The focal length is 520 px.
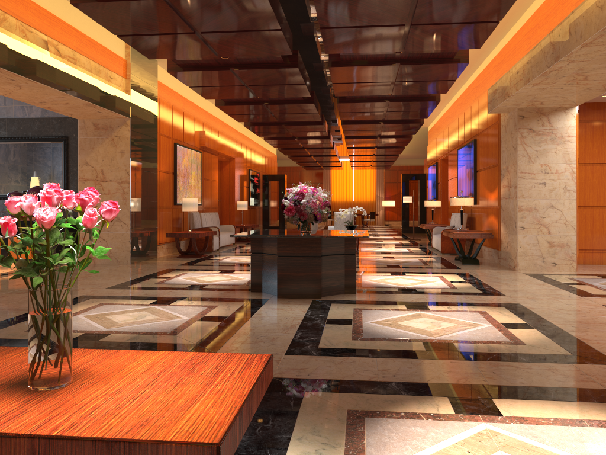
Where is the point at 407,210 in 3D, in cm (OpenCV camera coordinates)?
(435, 15, 2182)

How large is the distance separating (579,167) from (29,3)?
941 centimetres

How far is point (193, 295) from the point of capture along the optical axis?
6.36 m

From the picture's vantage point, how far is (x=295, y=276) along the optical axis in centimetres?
612

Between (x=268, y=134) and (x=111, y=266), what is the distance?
7648mm

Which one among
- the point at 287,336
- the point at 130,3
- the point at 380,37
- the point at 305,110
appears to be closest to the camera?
the point at 287,336

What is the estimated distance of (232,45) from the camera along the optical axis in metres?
7.17

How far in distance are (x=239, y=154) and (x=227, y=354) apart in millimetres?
16784

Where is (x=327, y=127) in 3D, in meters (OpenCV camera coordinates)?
(0.74, -2.40, 15.85)

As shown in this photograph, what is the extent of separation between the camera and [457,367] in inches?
137

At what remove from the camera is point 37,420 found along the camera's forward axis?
1.29 metres

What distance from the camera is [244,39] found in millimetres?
6921

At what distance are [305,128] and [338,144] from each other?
445 inches

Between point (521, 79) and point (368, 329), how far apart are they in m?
4.75

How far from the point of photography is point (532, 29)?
7.94 m

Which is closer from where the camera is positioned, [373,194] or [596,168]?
[596,168]

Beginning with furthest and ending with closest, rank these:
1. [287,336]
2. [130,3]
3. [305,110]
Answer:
[305,110] > [130,3] > [287,336]

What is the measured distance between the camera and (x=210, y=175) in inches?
601

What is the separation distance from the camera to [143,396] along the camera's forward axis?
1.45 m

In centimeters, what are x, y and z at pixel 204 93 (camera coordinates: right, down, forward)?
(-191, -219, 1017)

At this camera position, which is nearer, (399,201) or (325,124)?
(325,124)

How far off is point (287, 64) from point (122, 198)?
4076 millimetres
